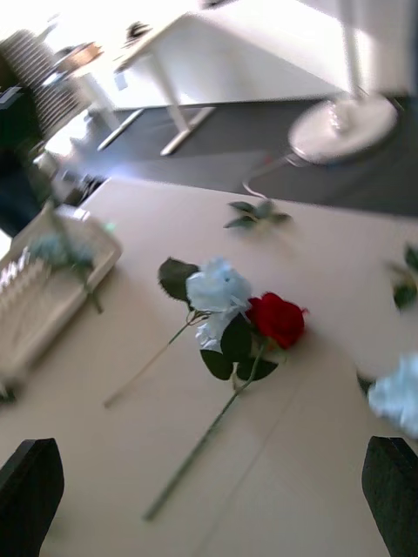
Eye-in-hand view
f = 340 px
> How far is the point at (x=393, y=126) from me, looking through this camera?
1.79 meters.
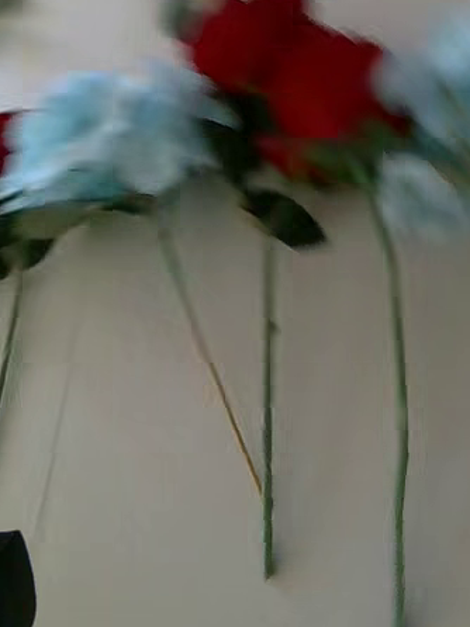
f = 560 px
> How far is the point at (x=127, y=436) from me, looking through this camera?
0.39 meters.
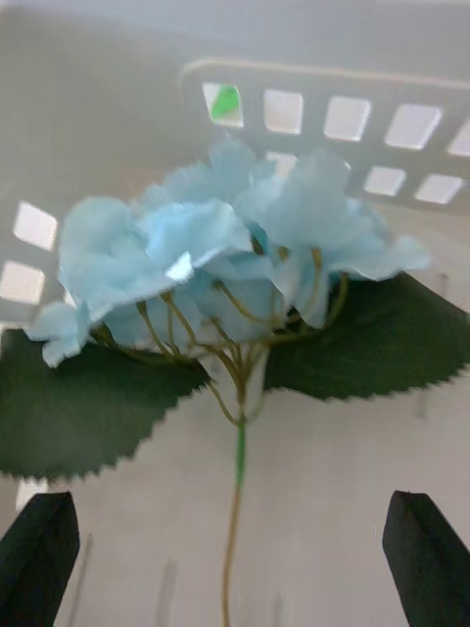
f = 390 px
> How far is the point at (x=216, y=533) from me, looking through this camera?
0.21 meters.
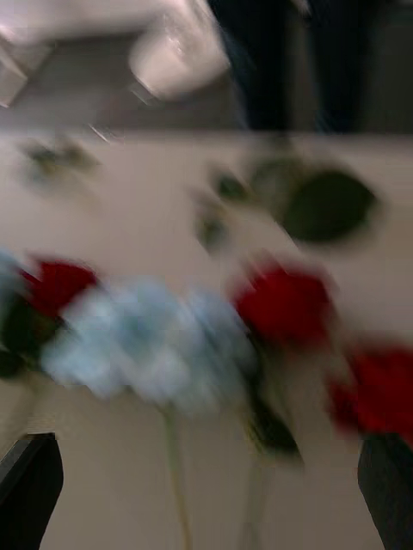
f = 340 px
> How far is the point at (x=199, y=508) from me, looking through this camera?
0.27 meters.
